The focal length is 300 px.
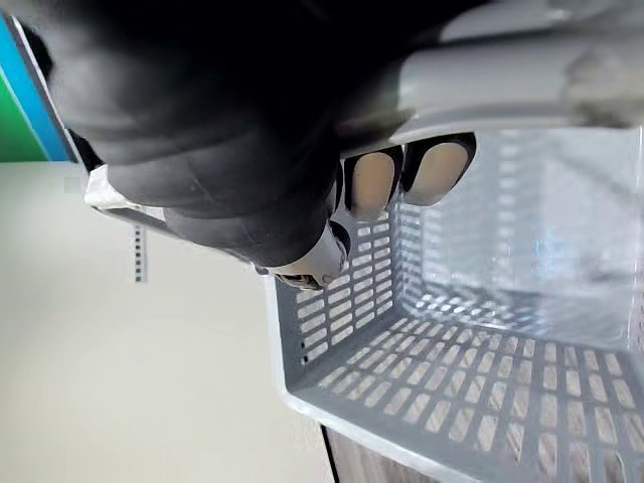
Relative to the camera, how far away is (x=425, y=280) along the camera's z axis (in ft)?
1.193

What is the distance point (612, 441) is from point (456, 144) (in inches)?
9.24

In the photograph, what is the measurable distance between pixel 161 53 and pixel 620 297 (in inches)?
14.60

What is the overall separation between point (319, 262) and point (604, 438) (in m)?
0.238

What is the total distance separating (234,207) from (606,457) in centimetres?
26.1

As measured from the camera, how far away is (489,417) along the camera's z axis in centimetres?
22.2

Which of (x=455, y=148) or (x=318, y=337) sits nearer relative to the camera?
(x=455, y=148)

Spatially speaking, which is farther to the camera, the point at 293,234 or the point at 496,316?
the point at 496,316

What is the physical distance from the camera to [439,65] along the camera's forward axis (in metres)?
0.062

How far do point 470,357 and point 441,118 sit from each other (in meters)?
0.273

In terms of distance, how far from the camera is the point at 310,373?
0.292 metres

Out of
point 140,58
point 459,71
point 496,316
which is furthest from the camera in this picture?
point 496,316

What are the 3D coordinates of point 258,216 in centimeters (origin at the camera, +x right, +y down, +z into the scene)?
(-1.3, -0.8, 6.8)

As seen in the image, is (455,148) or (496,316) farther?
(496,316)

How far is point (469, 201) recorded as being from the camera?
32.1 cm

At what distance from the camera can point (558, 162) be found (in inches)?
10.49

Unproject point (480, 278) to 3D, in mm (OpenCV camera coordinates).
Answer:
(181, 28, 329)

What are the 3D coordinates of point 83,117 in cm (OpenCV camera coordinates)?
(-3.4, -2.0, 4.4)

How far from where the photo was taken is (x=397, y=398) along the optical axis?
25.4 cm

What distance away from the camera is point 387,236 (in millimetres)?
360

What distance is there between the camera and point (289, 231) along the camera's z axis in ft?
0.238

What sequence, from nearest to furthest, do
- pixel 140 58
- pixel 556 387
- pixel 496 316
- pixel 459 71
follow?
pixel 140 58 → pixel 459 71 → pixel 556 387 → pixel 496 316

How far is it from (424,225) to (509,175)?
0.096 m
